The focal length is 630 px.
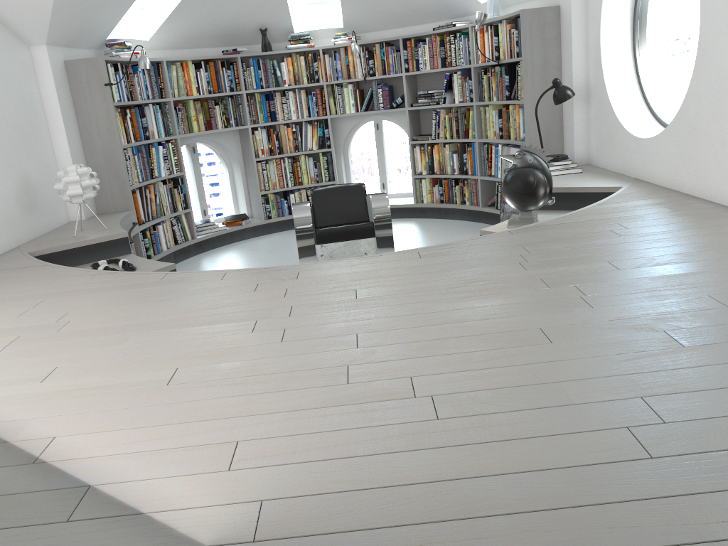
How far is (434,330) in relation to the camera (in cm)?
222

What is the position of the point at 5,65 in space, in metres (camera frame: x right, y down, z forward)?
(-2.71, -1.43, 4.77)

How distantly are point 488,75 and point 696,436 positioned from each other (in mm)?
5386

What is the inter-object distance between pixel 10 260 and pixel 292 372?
3058mm

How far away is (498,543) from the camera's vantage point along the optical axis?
1.18 metres

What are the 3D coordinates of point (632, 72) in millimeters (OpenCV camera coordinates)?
(2136, -1448, 5016)

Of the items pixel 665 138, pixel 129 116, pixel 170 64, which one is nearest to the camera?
pixel 665 138

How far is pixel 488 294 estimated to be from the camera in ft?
8.29

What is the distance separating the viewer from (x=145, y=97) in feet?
20.2

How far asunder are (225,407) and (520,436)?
84 centimetres

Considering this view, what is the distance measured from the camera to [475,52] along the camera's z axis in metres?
6.37

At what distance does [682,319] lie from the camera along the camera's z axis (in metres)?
2.09

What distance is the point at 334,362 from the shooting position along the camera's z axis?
2056 millimetres

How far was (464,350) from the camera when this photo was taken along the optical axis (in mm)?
2037

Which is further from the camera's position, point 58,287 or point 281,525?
point 58,287

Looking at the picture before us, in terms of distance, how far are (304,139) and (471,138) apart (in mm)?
1974

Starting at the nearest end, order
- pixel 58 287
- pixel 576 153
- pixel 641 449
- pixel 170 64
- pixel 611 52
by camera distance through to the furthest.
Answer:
pixel 641 449, pixel 58 287, pixel 611 52, pixel 576 153, pixel 170 64

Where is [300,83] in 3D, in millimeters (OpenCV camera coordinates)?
(-735, -1969, 7276)

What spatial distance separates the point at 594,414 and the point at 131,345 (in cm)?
168

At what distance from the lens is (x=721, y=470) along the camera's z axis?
1315 mm

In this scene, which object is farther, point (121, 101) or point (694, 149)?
point (121, 101)

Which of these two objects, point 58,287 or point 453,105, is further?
point 453,105

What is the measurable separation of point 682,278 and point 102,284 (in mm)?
2772
